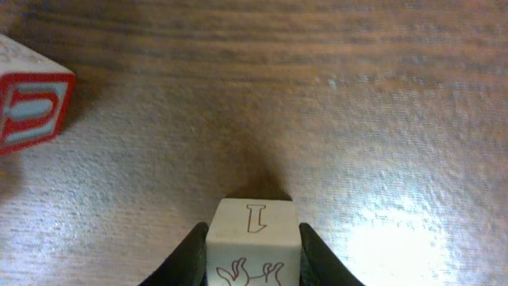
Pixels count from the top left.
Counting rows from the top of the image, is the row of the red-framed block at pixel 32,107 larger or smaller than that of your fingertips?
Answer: Smaller.
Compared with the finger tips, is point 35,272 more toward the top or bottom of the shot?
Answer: Bottom.
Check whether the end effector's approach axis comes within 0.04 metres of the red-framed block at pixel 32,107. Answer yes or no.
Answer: No.
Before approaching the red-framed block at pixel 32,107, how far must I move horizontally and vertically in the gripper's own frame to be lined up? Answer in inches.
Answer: Left: 3.0 inches, then up: 1.8 inches.
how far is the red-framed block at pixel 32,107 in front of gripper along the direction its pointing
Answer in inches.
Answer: 0.5 inches.
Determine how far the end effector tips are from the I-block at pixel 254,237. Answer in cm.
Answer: 1.6 centimetres.
